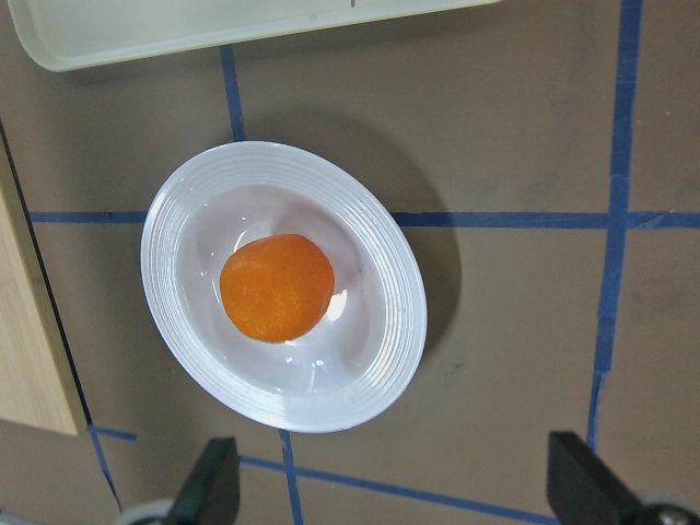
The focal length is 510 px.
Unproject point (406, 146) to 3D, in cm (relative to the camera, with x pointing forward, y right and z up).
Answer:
(32.0, 3.4, 7.3)

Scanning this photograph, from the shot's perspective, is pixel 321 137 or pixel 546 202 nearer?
pixel 546 202

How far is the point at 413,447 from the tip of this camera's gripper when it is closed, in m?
0.259

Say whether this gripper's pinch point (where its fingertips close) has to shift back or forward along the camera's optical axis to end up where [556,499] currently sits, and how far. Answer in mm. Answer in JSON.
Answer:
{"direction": "back", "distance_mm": 19}

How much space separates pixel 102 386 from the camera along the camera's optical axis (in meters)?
0.512

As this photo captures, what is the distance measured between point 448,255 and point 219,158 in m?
0.163

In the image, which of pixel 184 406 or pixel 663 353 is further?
pixel 184 406

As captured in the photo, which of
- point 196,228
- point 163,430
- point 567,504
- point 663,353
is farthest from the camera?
point 163,430

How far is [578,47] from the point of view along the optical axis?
271 millimetres

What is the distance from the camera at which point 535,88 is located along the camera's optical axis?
11.19 inches

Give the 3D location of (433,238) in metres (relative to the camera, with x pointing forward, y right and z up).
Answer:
(0.335, 0.054, 0.016)

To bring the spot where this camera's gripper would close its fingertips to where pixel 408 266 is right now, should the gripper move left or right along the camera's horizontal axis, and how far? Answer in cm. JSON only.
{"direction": "right", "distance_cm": 2.3}

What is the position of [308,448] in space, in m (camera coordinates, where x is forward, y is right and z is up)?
(0.442, -0.038, -0.162)

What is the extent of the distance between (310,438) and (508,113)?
30.4cm

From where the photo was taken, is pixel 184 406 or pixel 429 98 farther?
pixel 184 406

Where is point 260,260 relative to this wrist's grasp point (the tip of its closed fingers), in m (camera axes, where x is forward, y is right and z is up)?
(0.156, -0.069, 0.059)

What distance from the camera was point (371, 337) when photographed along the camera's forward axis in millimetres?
356

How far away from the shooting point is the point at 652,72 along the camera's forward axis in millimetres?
263

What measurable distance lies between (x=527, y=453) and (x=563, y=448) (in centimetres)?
25.8

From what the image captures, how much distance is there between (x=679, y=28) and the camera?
0.253 m

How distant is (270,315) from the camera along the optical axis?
31.4 centimetres

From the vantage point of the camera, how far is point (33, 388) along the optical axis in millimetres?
539

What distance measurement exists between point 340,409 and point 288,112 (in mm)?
215

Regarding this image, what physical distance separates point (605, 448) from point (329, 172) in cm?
26.2

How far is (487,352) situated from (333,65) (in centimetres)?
21.6

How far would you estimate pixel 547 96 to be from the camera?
11.17 inches

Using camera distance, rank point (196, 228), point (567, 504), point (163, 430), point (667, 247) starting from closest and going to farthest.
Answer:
point (567, 504)
point (667, 247)
point (196, 228)
point (163, 430)
